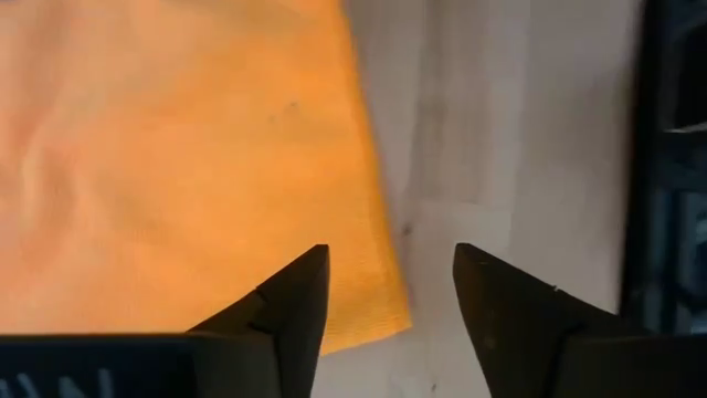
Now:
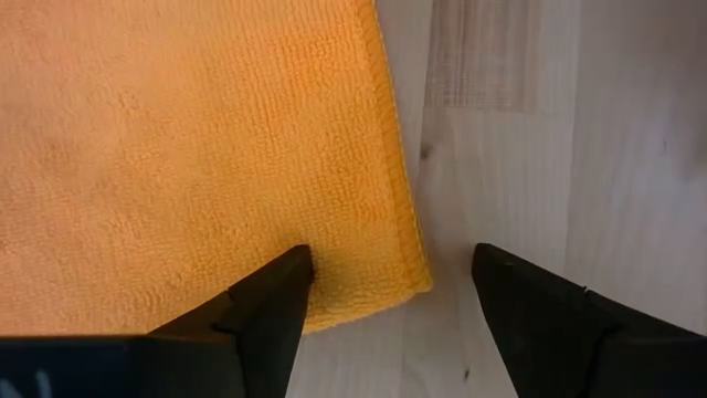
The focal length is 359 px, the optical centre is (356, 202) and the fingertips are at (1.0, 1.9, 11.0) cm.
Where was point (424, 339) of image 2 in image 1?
[404, 362]
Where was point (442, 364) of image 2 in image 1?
[416, 380]
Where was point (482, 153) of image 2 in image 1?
[448, 232]
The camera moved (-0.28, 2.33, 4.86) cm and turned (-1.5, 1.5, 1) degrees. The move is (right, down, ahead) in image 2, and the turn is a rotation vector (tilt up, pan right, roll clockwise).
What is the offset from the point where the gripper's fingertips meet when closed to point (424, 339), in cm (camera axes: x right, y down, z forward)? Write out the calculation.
Match in image 1: (404, 362)
Lens distortion: small
With the camera's turn undone = (404, 362) rotated by (1.5, -1.5, -1) degrees = (397, 350)
Parallax in x = 397 - 424 = -27 px
Pixels from centre = 397 - 356 = 41 px
Depth = (focal length * move right - pixels from centre * move ahead) / parallax = (359 * (-0.28) - 41 * 4.86) / (-27) = (-100.52 - 199.26) / (-27) = -299.78 / (-27) = 11.1 cm
Right of the camera = (x - centre x) * depth / focal length = (424 - 356) * 11.1 / 359 = 2.1 cm
Down from the camera = (y - centre y) * depth / focal length = (339 - 202) * 11.1 / 359 = 4.2 cm
Offset = (right, down, depth) - fingertips = (2.1, 4.2, 11.1) - (1.0, 1.9, 11.0) = (1.1, 2.3, 0.1) cm
If I closed now, would that point be between the fingertips? no
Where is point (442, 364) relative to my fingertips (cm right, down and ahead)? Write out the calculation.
Match in image 1: (416, 380)
Lens distortion: small
With the camera's turn undone = (416, 380) rotated by (1.5, -1.5, -1) degrees = (409, 367)
Parallax in x = 409 - 442 = -33 px
Pixels from centre = 409 - 356 = 53 px
Depth = (focal length * move right - pixels from centre * move ahead) / parallax = (359 * (-0.28) - 53 * 4.86) / (-33) = (-100.52 - 257.58) / (-33) = -358.1 / (-33) = 10.9 cm
Right of the camera = (x - centre x) * depth / focal length = (442 - 356) * 10.9 / 359 = 2.6 cm
Down from the camera = (y - centre y) * depth / focal length = (364 - 202) * 10.9 / 359 = 4.9 cm
Offset = (right, down, depth) - fingertips = (2.6, 4.9, 10.9) - (1.0, 1.9, 11.0) = (1.6, 3.0, -0.1) cm
If I closed now, would that point be between the fingertips? no
